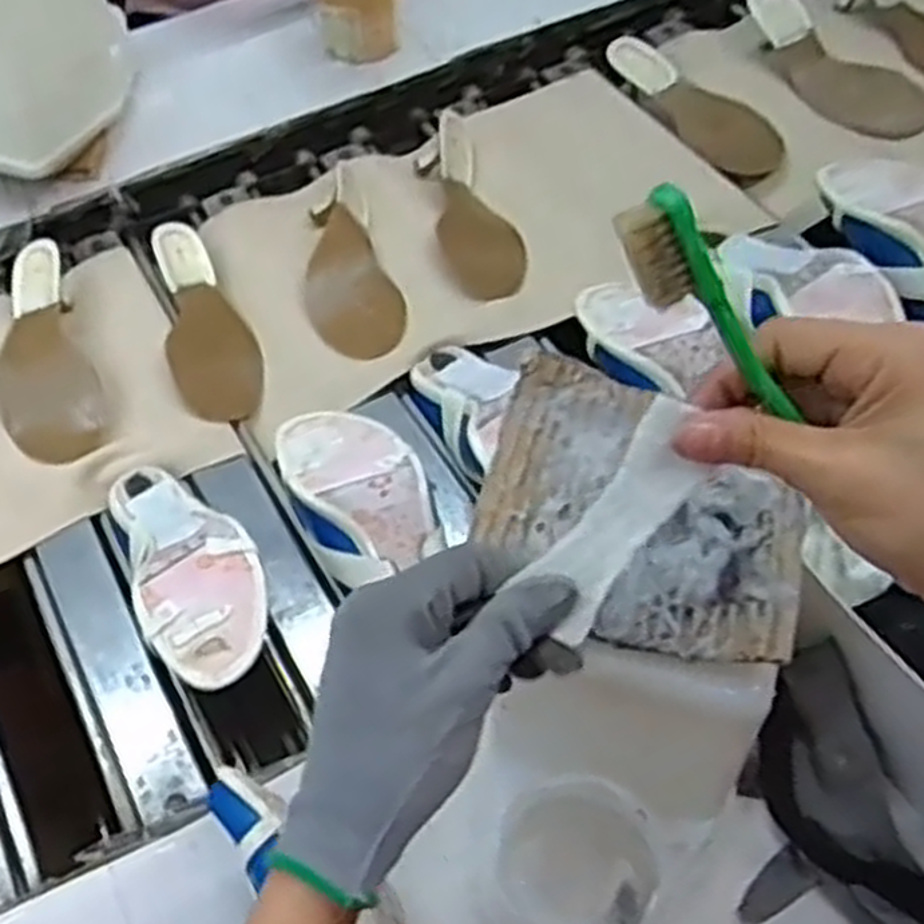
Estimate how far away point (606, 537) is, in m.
0.370
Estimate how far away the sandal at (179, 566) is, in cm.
73.8
